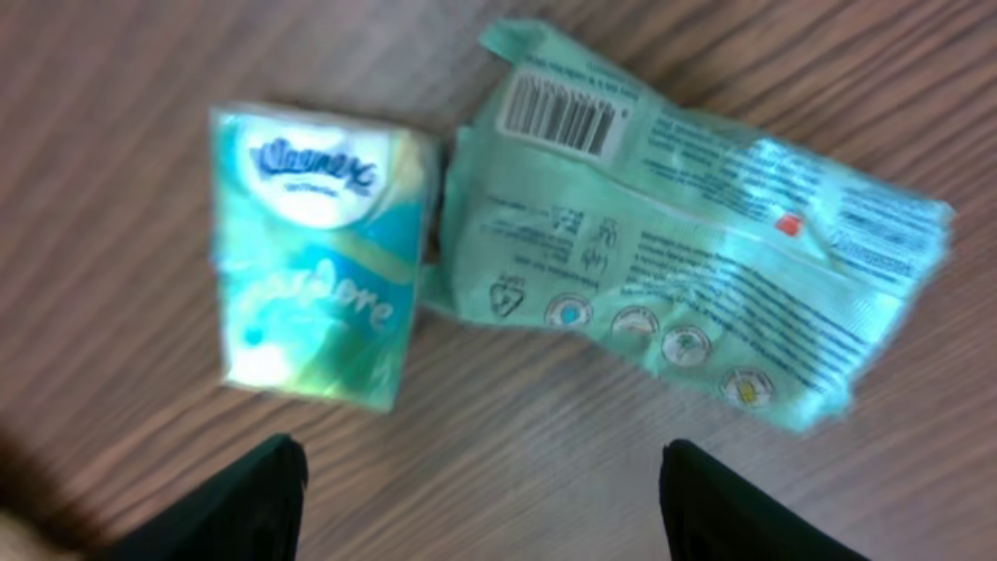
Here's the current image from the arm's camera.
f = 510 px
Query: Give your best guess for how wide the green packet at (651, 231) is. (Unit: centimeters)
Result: 6.6 cm
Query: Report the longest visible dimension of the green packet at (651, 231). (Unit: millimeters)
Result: 115 mm
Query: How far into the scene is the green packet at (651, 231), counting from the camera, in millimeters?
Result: 126 mm
